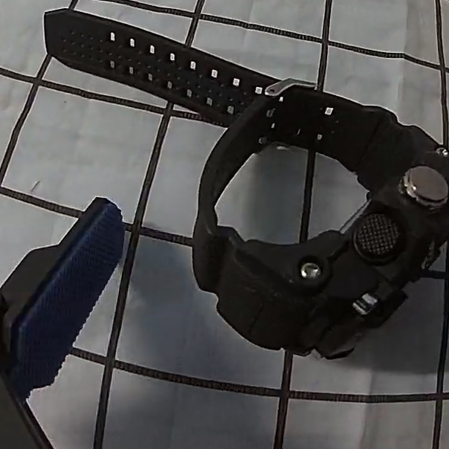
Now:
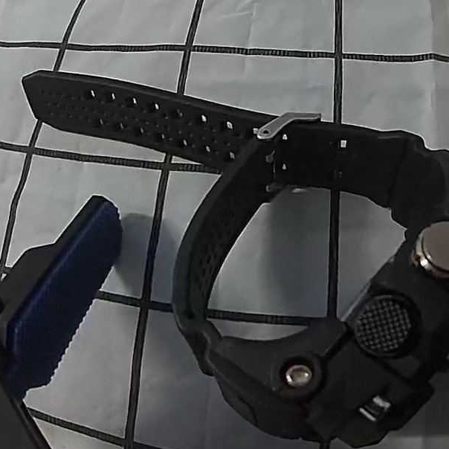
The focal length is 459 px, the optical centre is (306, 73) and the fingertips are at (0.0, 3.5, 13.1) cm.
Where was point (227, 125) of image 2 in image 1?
[234, 81]
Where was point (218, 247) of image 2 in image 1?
[221, 180]
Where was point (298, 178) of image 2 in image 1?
[283, 137]
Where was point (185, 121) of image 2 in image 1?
[196, 73]
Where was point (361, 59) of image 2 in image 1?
[343, 48]
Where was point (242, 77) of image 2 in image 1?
[242, 47]
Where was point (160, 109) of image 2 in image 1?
[174, 59]
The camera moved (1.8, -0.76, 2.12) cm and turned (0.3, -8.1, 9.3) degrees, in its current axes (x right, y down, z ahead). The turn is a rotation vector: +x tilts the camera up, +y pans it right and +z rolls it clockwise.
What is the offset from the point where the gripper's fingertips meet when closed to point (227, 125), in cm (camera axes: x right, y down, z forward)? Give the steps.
Same point in image 1: (234, 81)
Lens distortion: small
Corrected for the turn = (234, 81) rotated by (-0.3, 8.1, -9.3) degrees = (302, 89)
Parallax in x = 302 − 227 = 75 px
Pixels from centre = 302 − 306 = -4 px
Depth = (focal length × move right − pixels from centre × move ahead) / parallax = (459 × 1.8 − (-4) × 2.12) / 75 = (826.2 − (-8.48)) / 75 = 834.68 / 75 = 11.1 cm
Right of the camera = (x − centre x) × depth / focal length = (227 − 306) × 11.1 / 459 = -1.9 cm
Down from the camera = (y − centre y) × depth / focal length = (125 − 73) × 11.1 / 459 = 1.3 cm
Offset = (right, down, depth) − fingertips = (-1.9, 1.3, 11.1) − (0.0, 3.5, 13.1) = (-1.9, -2.2, -2.0) cm
Between the fingers? no
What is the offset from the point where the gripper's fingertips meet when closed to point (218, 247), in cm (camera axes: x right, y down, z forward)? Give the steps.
Same point in image 1: (221, 180)
Lens distortion: significant, but it mostly cancels in the depth
Corrected for the turn = (221, 180) rotated by (-0.3, 8.1, -9.3) degrees = (305, 188)
Parallax in x = 305 − 218 = 87 px
Pixels from centre = 305 − 306 = -1 px
Depth = (focal length × move right − pixels from centre × move ahead) / parallax = (459 × 1.8 − (-1) × 2.12) / 87 = (826.2 − (-2.12)) / 87 = 828.32 / 87 = 9.5 cm
Right of the camera ≈ -1.9 cm
Down from the camera ≈ 3.9 cm
Offset = (right, down, depth) − fingertips = (-1.9, 3.9, 9.5) − (0.0, 3.5, 13.1) = (-1.9, 0.4, -3.6) cm
Between the fingers? maybe
